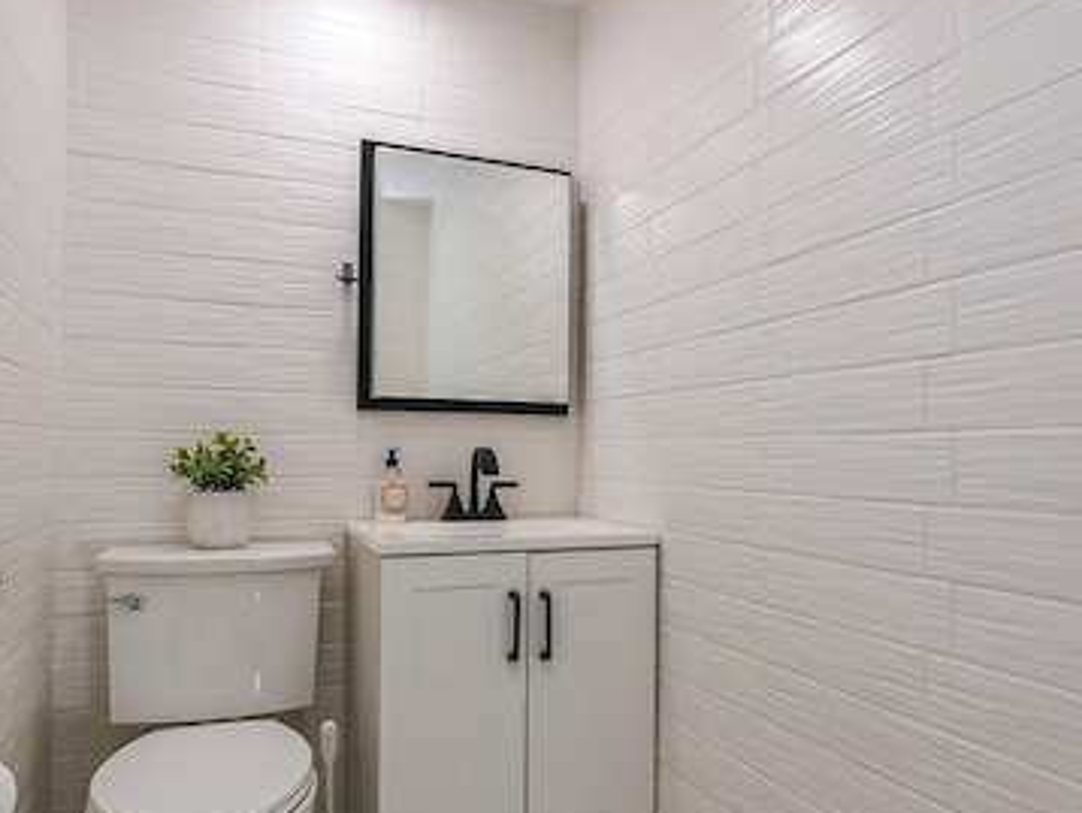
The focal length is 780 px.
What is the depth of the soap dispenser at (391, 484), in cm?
204.1
